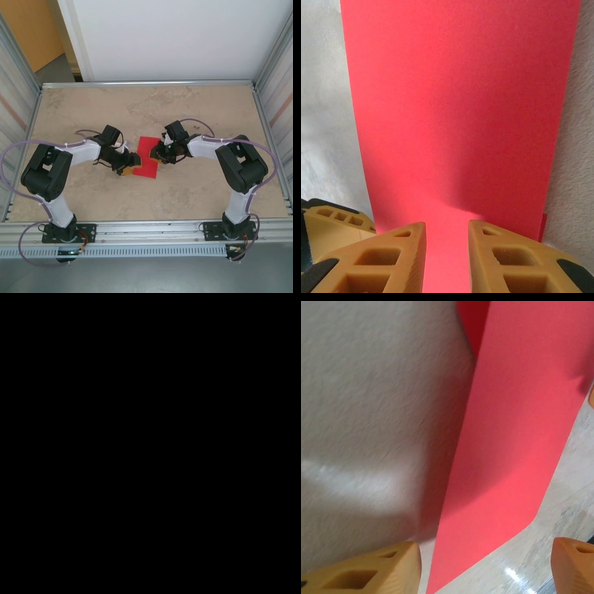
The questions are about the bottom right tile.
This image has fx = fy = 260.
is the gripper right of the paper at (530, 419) no
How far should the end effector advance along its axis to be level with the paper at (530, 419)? ~4.2 centimetres
